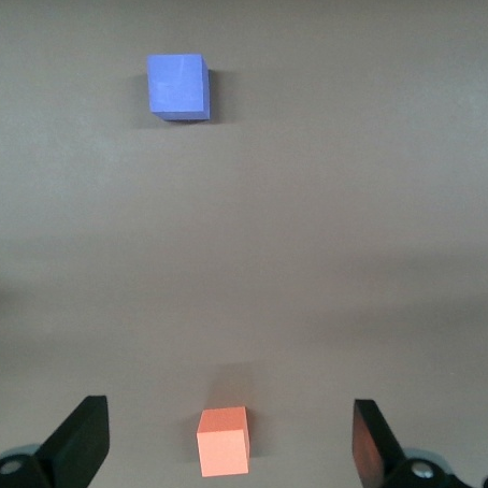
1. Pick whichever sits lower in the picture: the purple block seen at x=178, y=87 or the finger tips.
the finger tips
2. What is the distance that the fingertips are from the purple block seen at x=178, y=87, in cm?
38.7 cm
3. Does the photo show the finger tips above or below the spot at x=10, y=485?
above
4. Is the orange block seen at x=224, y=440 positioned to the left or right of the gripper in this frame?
left
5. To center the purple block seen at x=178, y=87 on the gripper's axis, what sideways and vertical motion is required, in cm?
left by 7.7 cm, up by 20.8 cm
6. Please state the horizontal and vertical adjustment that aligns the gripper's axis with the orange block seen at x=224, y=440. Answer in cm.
left by 3.4 cm, down by 21.9 cm
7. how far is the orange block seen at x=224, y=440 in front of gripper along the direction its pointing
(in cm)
34.6 cm
